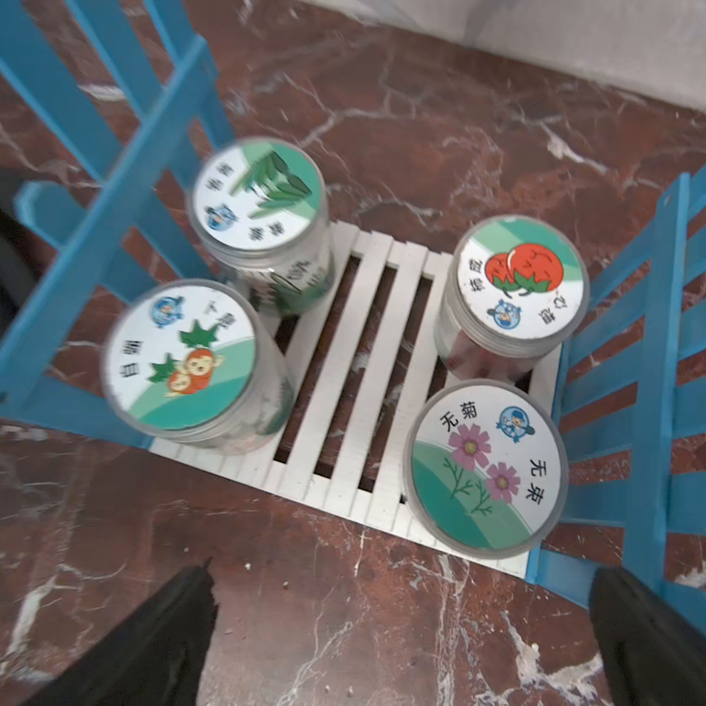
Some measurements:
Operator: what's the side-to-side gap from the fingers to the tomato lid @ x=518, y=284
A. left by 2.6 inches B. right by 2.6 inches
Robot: B
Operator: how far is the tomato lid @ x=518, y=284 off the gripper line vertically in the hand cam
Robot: up by 0.7 inches
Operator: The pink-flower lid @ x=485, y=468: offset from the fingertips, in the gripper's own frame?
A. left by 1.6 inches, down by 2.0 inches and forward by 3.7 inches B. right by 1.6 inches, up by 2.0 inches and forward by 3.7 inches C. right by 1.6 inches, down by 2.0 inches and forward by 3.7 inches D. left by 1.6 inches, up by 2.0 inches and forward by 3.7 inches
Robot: C
